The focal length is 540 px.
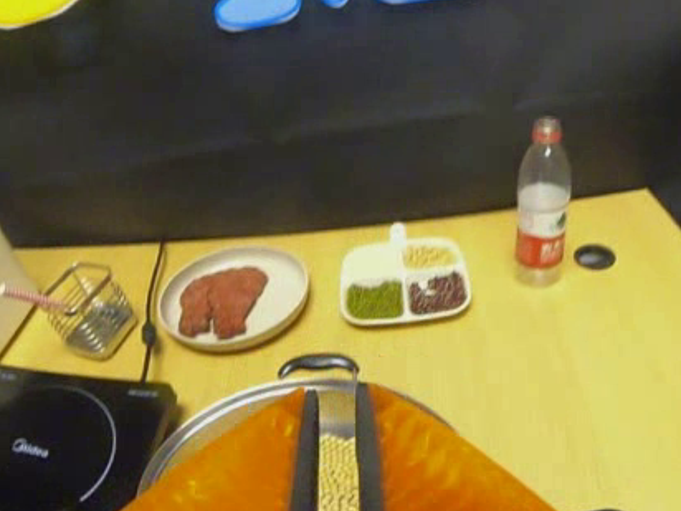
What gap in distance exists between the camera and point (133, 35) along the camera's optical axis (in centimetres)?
61.4

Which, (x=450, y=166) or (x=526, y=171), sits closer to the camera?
(x=526, y=171)

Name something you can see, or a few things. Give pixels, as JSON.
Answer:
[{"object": "pot", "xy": [230, 417]}, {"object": "small handle", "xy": [318, 364]}]

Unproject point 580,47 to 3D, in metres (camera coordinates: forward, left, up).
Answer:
(0.600, -0.324, 0.300)

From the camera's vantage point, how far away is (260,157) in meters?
0.742

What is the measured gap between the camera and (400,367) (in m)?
0.580

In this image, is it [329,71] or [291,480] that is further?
[329,71]

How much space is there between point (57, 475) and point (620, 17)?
889 millimetres

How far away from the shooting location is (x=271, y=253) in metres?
0.761

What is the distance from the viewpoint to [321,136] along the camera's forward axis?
0.716 m

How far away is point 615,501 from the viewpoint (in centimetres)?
37.0

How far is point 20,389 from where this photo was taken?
0.528m

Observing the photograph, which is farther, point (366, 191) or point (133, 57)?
point (366, 191)

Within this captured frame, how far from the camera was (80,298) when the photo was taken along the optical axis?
2.141ft

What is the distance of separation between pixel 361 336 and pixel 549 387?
233mm

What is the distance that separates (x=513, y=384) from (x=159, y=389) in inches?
14.36

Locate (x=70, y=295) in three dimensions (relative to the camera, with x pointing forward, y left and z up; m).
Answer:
(0.664, 0.368, -0.074)

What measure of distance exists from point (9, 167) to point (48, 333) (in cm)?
31.1
